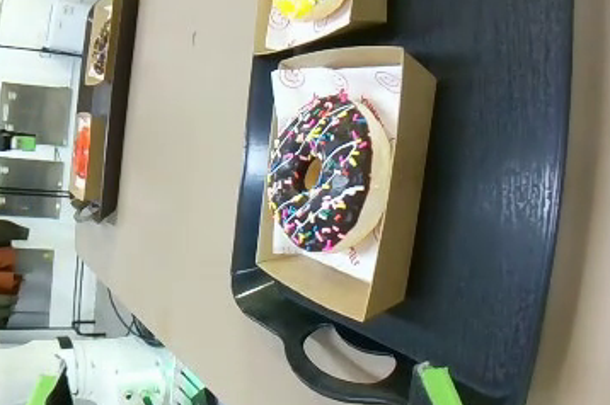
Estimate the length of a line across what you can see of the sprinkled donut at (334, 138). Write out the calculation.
Actual size ≈ 9.0 cm
Opposite edges: (323, 250), (333, 95)
Apparent size = √((333 − 323)² + (250 − 95)²) = 155 px
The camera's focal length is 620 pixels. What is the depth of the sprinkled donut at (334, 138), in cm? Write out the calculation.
Distance from the camera = focal length × actual size / apparent size = 620 × 9.0 / 155 = 36.0 cm
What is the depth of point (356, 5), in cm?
34.0
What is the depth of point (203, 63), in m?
0.647
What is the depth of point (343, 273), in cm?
35.0
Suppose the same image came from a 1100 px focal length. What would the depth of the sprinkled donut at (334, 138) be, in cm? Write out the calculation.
Distance from the camera = focal length × actual size / apparent size = 1100 × 9.0 / 155 = 63.9 cm
